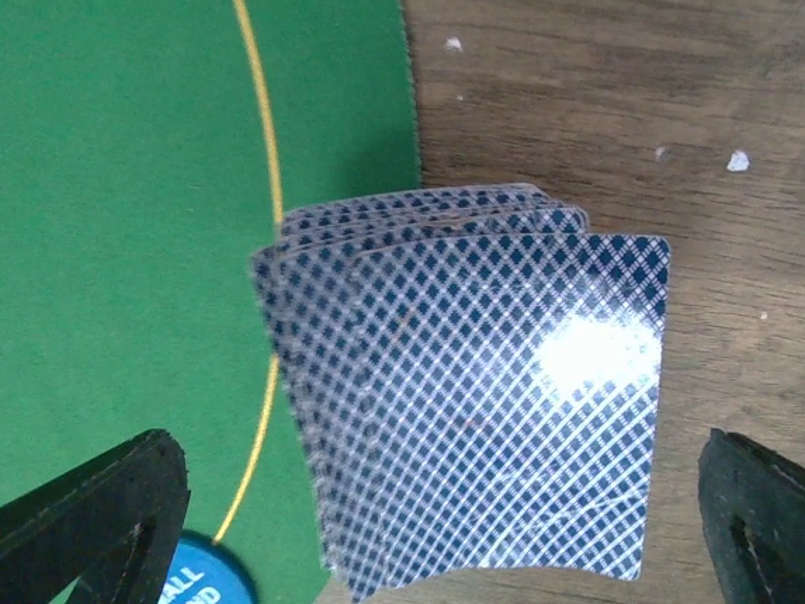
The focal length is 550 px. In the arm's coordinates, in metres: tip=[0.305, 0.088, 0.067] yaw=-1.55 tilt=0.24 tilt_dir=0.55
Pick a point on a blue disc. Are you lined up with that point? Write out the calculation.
Blue disc: at (204, 572)
Going straight down, the gripper lands at: (455, 405)
Offset right in the picture ≈ -0.082 m
Offset up in the picture ≈ -0.078 m
Picture right, in the arm's axes = (cos(yaw), sin(yaw)) = (cos(-1.55), sin(-1.55)) = (0.021, -1.000)
Picture up, in the arm's axes = (-sin(yaw), cos(yaw)) = (1.000, 0.021)
Move = offset right × picture right + offset up × picture up = -0.082 × (0.021, -1.000) + (-0.078) × (1.000, 0.021) = (-0.080, 0.080) m
Goal = tip + move = (0.305, 0.088) + (-0.080, 0.080) = (0.225, 0.168) m
Length of the move = √((-0.080)² + 0.080²) = 0.113 m
Lined up (within 0.02 m)? 0.113 ≥ 0.02, so no
